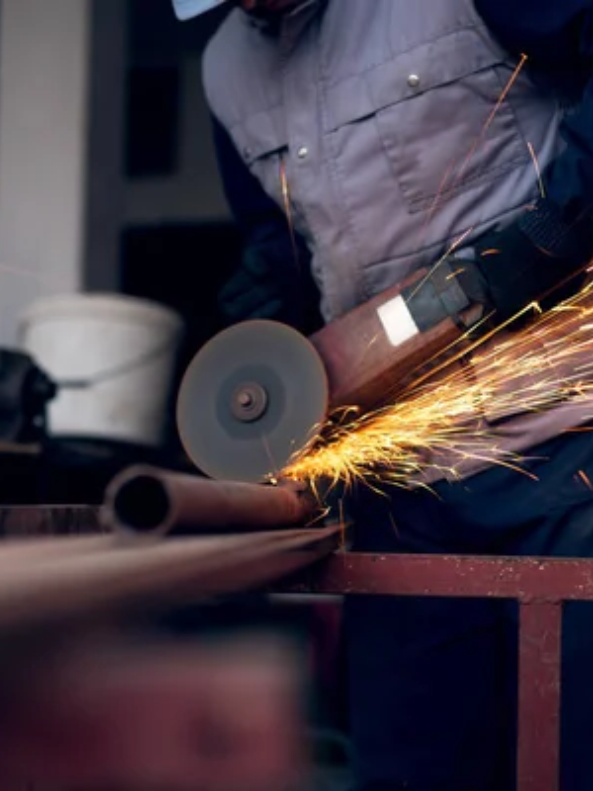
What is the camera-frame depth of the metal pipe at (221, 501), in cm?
97.4
